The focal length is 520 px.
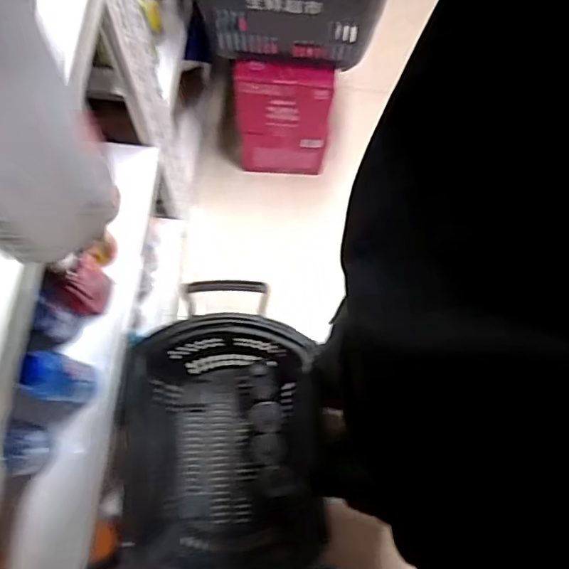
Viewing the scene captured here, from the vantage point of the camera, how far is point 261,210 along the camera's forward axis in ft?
5.287

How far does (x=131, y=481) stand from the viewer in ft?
3.880

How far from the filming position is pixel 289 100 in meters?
1.237

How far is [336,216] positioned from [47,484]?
1.158 m

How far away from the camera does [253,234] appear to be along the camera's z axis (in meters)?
1.611

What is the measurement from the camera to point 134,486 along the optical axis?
1.188 m

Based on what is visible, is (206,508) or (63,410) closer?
(63,410)

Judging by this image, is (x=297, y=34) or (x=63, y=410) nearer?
(x=63, y=410)

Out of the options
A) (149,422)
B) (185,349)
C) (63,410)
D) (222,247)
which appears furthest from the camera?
(222,247)

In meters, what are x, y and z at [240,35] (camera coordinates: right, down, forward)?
(-0.096, -0.540, 1.128)

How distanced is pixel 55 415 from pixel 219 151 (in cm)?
93.8

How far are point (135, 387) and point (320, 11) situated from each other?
813 millimetres

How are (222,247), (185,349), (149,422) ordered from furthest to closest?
(222,247) > (149,422) > (185,349)

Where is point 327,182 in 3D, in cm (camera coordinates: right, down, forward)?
(13.9, -32.9, 168.1)

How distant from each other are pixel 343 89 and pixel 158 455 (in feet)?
4.100

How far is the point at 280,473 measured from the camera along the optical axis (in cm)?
107.7

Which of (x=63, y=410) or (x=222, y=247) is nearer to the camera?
(x=63, y=410)

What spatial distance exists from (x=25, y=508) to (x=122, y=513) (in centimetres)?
38.2

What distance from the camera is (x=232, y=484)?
1290mm

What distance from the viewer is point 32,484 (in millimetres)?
818

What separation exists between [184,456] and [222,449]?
96 millimetres

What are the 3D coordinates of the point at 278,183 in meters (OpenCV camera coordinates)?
(-0.019, -0.316, 1.623)

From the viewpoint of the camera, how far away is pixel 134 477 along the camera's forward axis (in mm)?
1193
